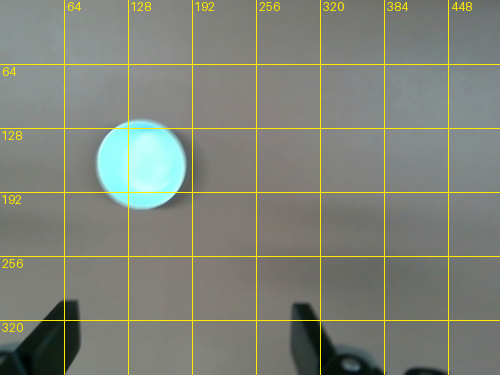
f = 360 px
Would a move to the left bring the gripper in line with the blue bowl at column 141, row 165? Yep
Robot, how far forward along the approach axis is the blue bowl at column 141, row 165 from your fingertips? 37.0 cm
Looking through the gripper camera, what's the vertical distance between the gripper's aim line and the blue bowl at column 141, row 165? Up by 3.9 cm
